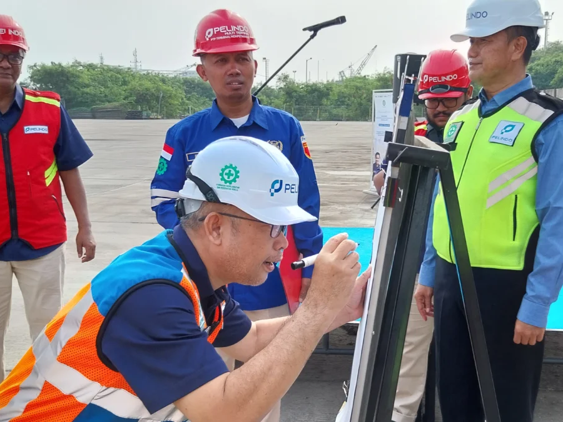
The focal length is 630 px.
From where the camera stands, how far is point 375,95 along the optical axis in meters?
10.3

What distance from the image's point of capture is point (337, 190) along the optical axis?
11884 mm

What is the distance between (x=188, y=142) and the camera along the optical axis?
2846mm

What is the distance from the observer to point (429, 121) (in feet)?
11.3

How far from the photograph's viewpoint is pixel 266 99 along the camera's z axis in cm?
6152

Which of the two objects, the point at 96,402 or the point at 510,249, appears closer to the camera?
the point at 96,402

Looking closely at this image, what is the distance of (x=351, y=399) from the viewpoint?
68.6 inches

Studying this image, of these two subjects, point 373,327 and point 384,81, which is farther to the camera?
point 384,81

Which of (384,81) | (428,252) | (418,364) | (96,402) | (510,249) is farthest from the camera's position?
(384,81)

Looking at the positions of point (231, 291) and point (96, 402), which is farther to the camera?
point (231, 291)

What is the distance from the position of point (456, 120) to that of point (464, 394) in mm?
1082

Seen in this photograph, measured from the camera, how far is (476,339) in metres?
1.83

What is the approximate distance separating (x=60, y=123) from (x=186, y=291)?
234 cm

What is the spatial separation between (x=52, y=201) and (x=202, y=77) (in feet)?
3.65

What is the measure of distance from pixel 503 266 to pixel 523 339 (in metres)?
0.26

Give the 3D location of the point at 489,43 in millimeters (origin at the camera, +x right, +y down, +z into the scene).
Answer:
(772, -623, 2297)

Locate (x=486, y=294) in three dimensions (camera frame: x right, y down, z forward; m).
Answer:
(0.75, 0.30, 2.26)

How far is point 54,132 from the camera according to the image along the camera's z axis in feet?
11.4

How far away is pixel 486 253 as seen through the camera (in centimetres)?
223

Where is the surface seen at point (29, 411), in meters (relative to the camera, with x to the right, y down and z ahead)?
(-0.61, 0.49, 1.56)

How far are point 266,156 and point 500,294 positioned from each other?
114 cm

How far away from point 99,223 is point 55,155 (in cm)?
527

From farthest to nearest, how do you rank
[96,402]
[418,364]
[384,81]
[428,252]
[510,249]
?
[384,81] > [418,364] > [428,252] > [510,249] > [96,402]
